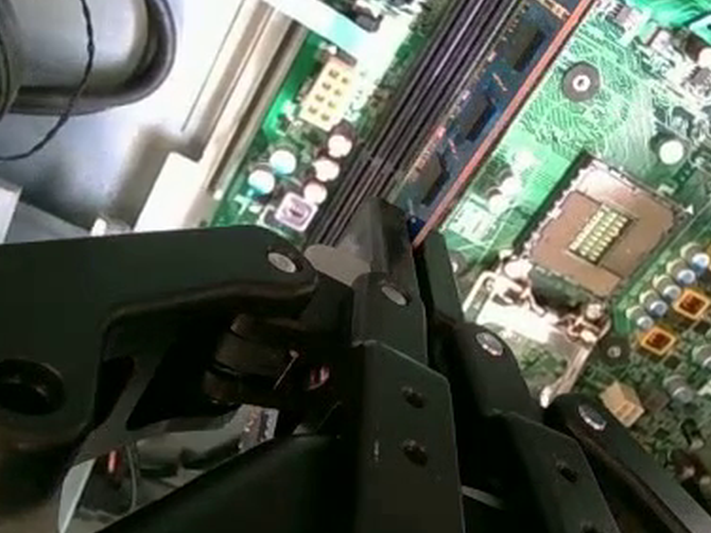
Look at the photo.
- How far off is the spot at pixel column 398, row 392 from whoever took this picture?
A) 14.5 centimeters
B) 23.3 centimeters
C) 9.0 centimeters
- C) 9.0 centimeters
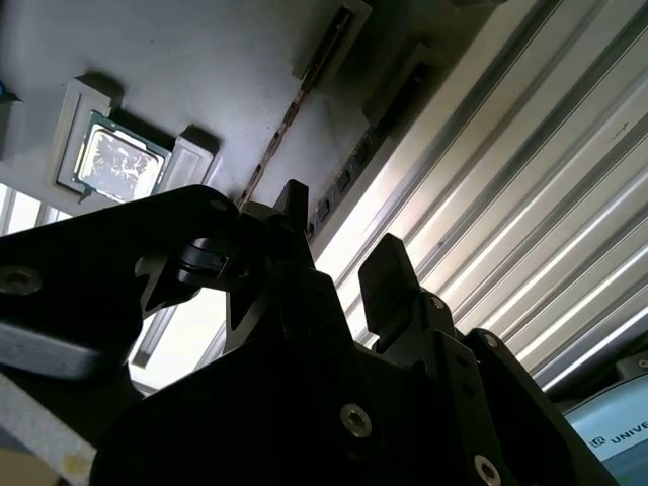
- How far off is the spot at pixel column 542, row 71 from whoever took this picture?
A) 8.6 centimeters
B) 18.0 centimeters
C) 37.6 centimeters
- B) 18.0 centimeters
